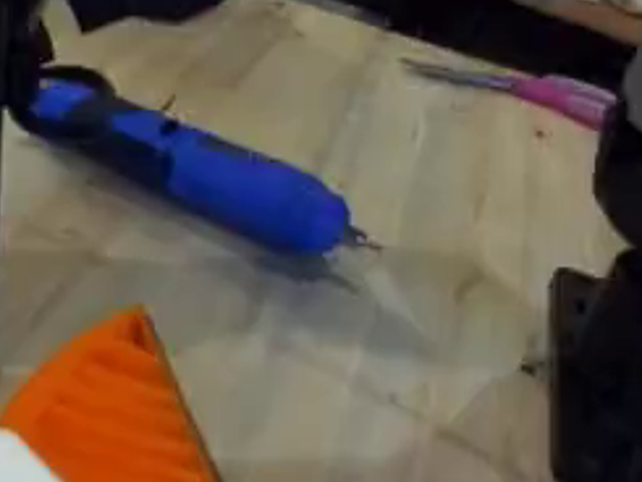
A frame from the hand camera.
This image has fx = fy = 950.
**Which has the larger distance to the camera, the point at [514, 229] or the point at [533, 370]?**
Looks like the point at [514, 229].

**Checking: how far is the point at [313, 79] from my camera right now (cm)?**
Maybe 79.5 cm.

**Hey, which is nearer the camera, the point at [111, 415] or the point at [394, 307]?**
That would be the point at [111, 415].

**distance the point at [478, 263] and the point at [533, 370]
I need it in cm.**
10.3 cm

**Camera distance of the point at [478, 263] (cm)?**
About 60.1 cm from the camera.

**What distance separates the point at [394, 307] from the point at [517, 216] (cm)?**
Close to 18.0 cm.

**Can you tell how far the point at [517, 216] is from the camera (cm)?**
Looks like 67.5 cm.

